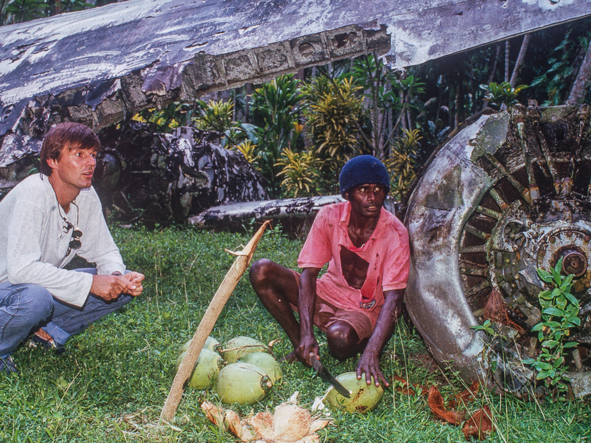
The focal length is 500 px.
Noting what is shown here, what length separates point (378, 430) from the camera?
8.44 ft

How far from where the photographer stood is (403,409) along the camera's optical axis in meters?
2.80

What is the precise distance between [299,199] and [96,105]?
12.4 feet

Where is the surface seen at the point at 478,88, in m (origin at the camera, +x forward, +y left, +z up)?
(13.39, -4.83, 3.52)

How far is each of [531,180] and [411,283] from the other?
0.89 meters

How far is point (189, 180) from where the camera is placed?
7872mm

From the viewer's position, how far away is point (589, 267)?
2701 millimetres

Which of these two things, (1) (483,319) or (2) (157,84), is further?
(2) (157,84)

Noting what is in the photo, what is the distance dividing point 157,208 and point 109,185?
2.94ft

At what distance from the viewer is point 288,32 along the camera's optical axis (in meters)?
3.86

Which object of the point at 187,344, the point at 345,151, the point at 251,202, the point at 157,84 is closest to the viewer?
the point at 187,344

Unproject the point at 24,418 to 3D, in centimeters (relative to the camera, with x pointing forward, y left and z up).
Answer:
(253, 140, -102)

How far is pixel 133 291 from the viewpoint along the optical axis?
2.95 m

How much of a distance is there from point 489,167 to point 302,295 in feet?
4.61

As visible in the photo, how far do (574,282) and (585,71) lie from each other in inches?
232

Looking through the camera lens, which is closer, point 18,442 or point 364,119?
point 18,442

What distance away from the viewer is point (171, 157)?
7794 millimetres

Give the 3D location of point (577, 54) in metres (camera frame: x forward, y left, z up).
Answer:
(11.05, -6.13, 3.63)

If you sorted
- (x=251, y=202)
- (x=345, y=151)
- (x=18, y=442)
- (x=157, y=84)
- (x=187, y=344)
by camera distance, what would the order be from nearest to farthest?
1. (x=18, y=442)
2. (x=187, y=344)
3. (x=157, y=84)
4. (x=251, y=202)
5. (x=345, y=151)

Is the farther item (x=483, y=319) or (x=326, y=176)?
(x=326, y=176)

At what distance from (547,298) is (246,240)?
4677 mm

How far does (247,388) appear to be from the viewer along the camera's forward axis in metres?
2.73

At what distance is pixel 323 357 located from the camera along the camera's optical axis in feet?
11.5
